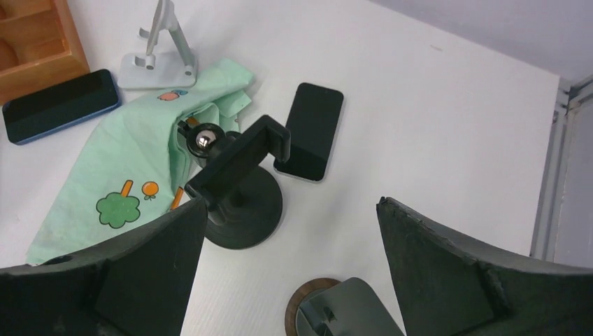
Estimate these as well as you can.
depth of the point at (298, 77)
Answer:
approx. 46.5 centimetres
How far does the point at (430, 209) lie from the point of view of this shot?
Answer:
approx. 40.5 centimetres
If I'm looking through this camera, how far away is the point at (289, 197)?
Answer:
approx. 39.8 centimetres
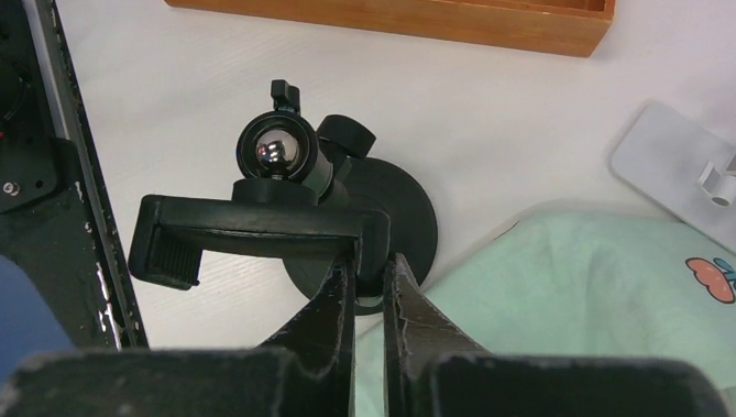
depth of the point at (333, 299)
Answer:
approx. 10.2 centimetres
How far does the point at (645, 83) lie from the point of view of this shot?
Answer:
approx. 34.5 centimetres
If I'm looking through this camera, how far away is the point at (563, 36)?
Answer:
approx. 33.4 centimetres
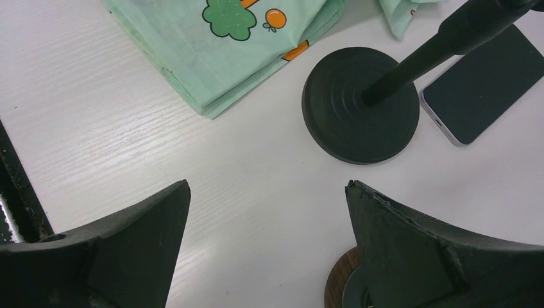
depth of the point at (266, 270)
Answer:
approx. 23.1 centimetres
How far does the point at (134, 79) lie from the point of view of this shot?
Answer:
approx. 24.0 centimetres
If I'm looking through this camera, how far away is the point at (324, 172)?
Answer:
approx. 25.1 centimetres
